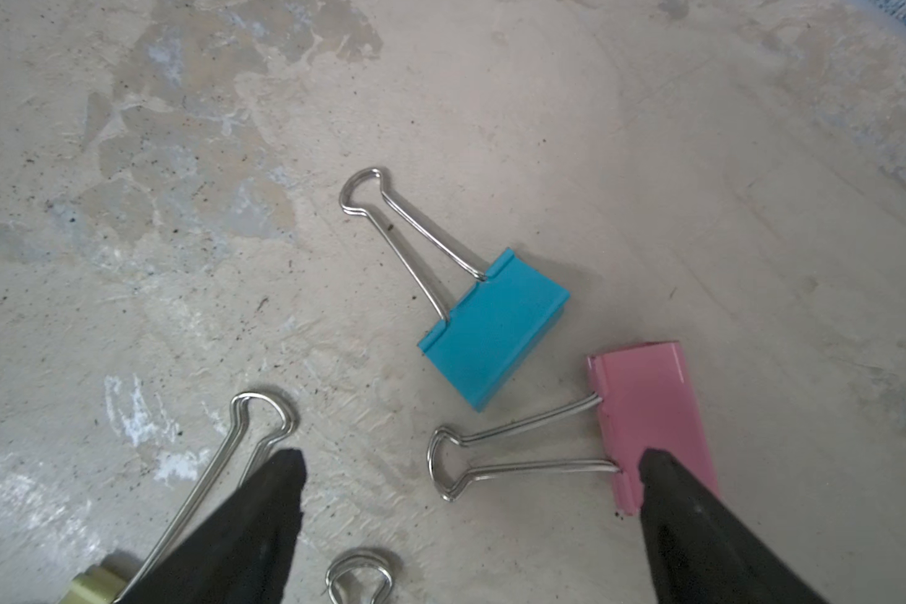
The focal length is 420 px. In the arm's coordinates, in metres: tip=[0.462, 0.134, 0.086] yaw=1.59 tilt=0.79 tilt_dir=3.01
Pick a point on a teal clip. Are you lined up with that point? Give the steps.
Teal clip: at (493, 328)
Where the gripper would land if lowered vertically: (450, 442)
Gap right in the image ≈ 0.013 m
Gap up in the image ≈ 0.038 m
Image right, in the arm's axes = (cos(yaw), sin(yaw)) = (cos(1.59), sin(1.59)) = (-0.019, 1.000)
Image up, in the arm's axes = (-sin(yaw), cos(yaw)) = (-1.000, -0.019)
Move = gap right · image right + gap up · image up = 0.013 · (-0.019, 1.000) + 0.038 · (-1.000, -0.019) = (-0.038, 0.012) m
Goal = tip + move = (0.462, 0.134) + (-0.038, 0.012) = (0.424, 0.146) m
Length of the move = √((-0.038)² + 0.012²) = 0.040 m
Lined up (within 0.02 m)? 0.040 ≥ 0.02, so no
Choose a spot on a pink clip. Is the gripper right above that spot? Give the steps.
Pink clip: at (651, 412)
Where the gripper would land if lowered vertically: (450, 442)
Gap right in the image ≈ 0.069 m
Gap up in the image ≈ 0.012 m
Image right, in the arm's axes = (cos(yaw), sin(yaw)) = (cos(1.59), sin(1.59)) = (-0.019, 1.000)
Image up, in the arm's axes = (-sin(yaw), cos(yaw)) = (-1.000, -0.019)
Move = gap right · image right + gap up · image up = 0.069 · (-0.019, 1.000) + 0.012 · (-1.000, -0.019) = (-0.013, 0.069) m
Goal = tip + move = (0.462, 0.134) + (-0.013, 0.069) = (0.449, 0.203) m
Length of the move = √((-0.013)² + 0.069²) = 0.070 m
Lined up (within 0.02 m)? 0.070 ≥ 0.02, so no
